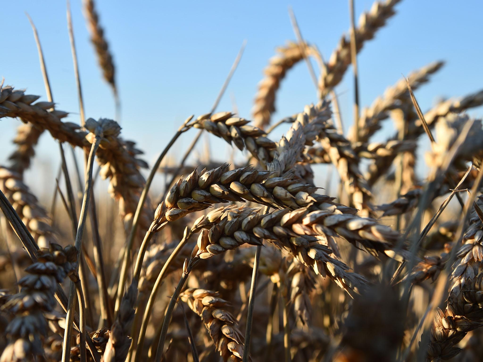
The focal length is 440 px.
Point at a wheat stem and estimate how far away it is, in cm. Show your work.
Position in the image: (138, 212)
Edge pixels: (114, 310), (189, 117)
Size in pixels = √((189 − 114)² + (310 − 117)²) = 207 px
Actual size ≈ 11.0 cm
Depth = focal length × actual size ÷ size in pixels = 440 × 11.0 ÷ 207 = 23.4 cm
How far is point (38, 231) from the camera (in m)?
0.27
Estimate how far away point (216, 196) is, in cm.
19.7
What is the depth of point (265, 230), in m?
0.18
